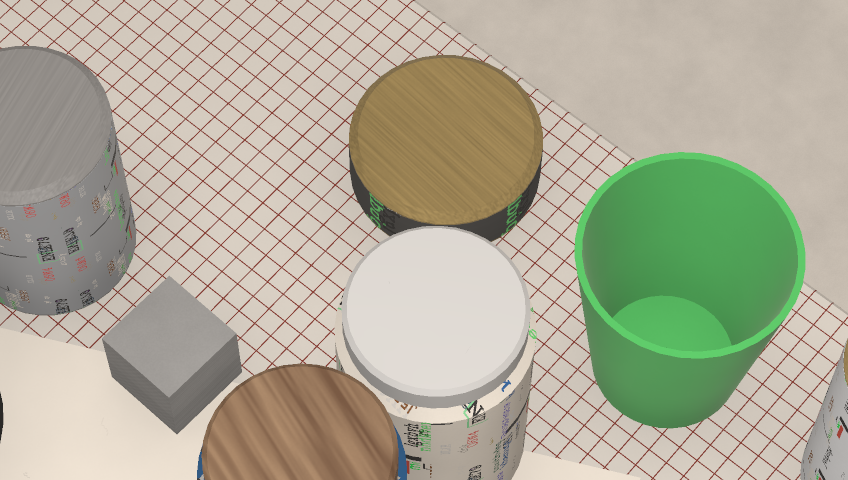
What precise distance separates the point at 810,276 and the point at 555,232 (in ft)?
2.729

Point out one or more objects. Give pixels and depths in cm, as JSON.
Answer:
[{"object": "cup", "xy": [683, 282], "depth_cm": 105.1}, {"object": "cube", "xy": [173, 354], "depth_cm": 100.8}]

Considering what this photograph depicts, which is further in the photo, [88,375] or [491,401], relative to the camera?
[88,375]

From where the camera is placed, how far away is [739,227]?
100.3cm

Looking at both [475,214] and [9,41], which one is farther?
[9,41]

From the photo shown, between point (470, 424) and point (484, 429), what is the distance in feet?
0.042

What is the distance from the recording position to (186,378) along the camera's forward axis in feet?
3.290

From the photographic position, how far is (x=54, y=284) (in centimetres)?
102.9

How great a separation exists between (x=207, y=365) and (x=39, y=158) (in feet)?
0.370

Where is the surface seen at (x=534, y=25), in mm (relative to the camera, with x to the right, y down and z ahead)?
(90, -174, 1977)

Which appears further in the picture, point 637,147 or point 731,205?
point 637,147

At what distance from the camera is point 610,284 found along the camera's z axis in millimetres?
1033

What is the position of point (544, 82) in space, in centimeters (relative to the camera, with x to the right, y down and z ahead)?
(9.7, -12.6, 195.3)

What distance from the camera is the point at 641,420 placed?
1.034m

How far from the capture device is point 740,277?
3.356 ft

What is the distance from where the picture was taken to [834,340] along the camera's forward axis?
1.056 meters

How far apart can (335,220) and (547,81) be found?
2.922 feet

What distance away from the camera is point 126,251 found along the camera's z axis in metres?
1.054
